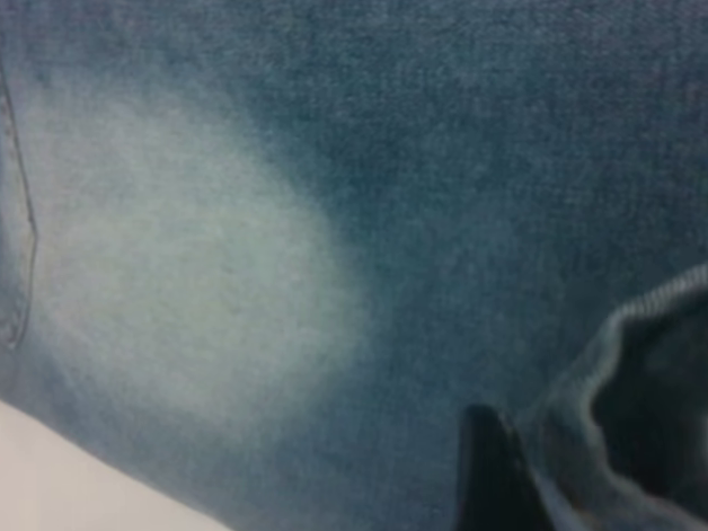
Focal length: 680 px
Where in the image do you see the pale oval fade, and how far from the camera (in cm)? (186, 275), 20.3 centimetres
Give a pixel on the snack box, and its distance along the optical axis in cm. I can't see the snack box here.
